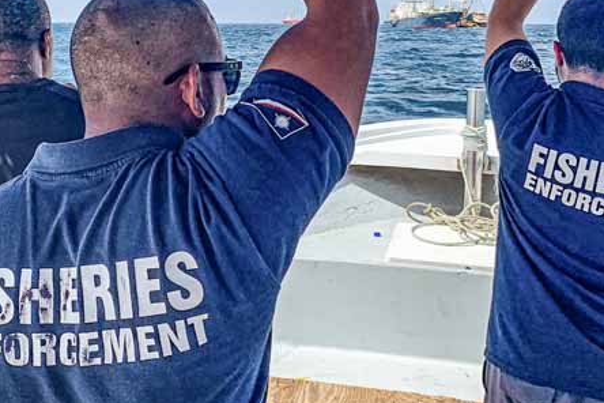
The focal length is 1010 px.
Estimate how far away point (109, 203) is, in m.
1.399
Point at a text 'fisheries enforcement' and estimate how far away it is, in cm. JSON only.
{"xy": [78, 308], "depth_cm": 136.9}
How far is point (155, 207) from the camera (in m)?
1.379
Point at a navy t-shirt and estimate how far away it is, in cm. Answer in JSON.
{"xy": [586, 230], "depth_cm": 240.1}
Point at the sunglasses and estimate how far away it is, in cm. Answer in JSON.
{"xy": [207, 67], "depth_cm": 149.7}
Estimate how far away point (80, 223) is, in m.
1.402
